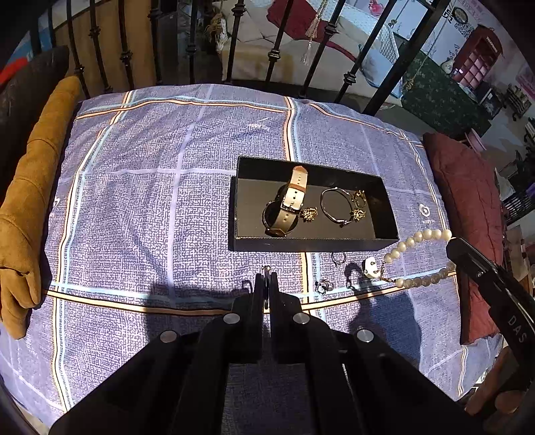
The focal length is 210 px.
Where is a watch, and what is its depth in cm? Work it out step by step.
Position in the image: (283, 221)
Endpoints: (268, 233), (307, 179)
Size in the image = √((307 − 268)² + (233 − 179)²) = 67 px
True size ≈ 7.0 cm
Distance = focal length × true size ÷ size in the image = 210 × 7.0 ÷ 67 = 21.9 cm
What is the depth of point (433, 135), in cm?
36.1
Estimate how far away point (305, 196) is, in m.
0.26
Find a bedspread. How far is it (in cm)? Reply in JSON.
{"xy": [138, 260], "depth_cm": 17.6}
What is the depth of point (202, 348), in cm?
6.1
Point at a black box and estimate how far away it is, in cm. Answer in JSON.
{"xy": [259, 178], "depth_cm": 25.2}
